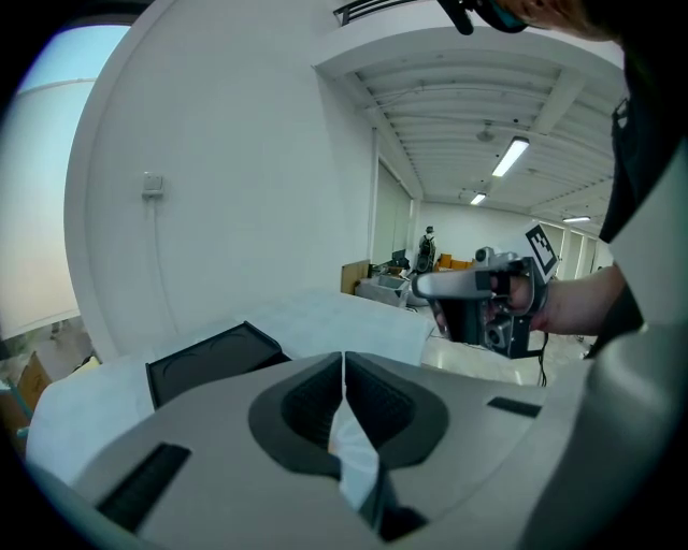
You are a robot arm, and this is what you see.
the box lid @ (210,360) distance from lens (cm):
23.2
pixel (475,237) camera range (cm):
397.6
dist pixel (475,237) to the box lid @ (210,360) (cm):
574.5
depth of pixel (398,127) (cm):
178.0
